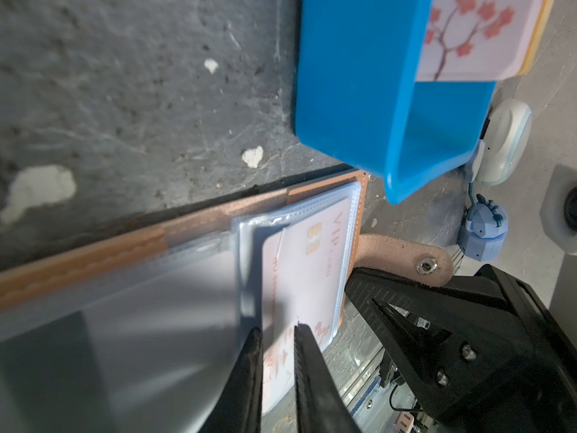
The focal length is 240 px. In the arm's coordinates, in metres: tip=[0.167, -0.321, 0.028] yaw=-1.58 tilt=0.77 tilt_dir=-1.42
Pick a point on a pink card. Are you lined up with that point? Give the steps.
Pink card: at (304, 270)
Spot straight below the gripper: (265, 330)
Gap right in the picture ~ 0.022 m
Gap up in the picture ~ 0.017 m
Picture right, in the arm's axes = (cos(yaw), sin(yaw)) = (cos(-1.58), sin(-1.58)) = (-0.009, -1.000)
Picture up, in the arm's axes = (-sin(yaw), cos(yaw)) = (1.000, -0.009)
Move = gap right * picture right + gap up * picture up = 0.022 * (-0.009, -1.000) + 0.017 * (1.000, -0.009) = (0.017, -0.022) m
Goal = tip + move = (0.167, -0.321) + (0.017, -0.022) = (0.184, -0.343) m
Length of the move = sqrt(0.017**2 + (-0.022)**2) = 0.028 m
Lined up (within 0.02 m)? 0.028 >= 0.02, so no
